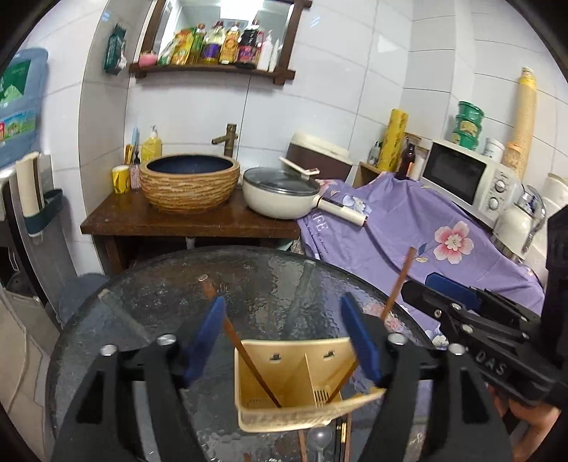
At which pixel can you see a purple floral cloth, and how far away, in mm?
[426, 242], 706 mm

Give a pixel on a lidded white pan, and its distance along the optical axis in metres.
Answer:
(280,192), 0.681 metres

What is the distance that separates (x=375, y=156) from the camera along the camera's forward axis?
111.5cm

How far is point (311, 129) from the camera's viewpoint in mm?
1021

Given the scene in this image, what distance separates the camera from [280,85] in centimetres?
85.8

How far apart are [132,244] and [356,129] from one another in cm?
127.6

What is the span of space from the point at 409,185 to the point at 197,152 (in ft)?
3.172

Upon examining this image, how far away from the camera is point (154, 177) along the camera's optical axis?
57.2cm

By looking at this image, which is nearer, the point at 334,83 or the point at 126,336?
the point at 126,336

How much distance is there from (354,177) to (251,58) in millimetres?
889

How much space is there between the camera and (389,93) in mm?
975

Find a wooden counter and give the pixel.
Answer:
[178,220]

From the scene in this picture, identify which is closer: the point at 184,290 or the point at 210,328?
the point at 210,328

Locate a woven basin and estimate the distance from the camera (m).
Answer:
[190, 181], 0.598 m

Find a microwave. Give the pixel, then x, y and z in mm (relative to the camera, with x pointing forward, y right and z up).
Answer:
(465, 178), at (632, 748, 252)

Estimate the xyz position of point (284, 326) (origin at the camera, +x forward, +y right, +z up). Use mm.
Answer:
(397, 3, -166)

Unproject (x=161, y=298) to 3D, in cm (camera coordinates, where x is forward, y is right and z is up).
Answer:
(38.4, -24.8, -12.0)

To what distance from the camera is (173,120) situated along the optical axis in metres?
0.818

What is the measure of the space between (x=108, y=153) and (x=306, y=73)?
3.261 ft

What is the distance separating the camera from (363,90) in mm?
946

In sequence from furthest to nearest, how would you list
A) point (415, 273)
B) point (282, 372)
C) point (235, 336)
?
point (415, 273)
point (282, 372)
point (235, 336)

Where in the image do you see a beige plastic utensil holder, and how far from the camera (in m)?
(284, 387), 0.246 m

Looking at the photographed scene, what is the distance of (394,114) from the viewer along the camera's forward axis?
90.6 cm
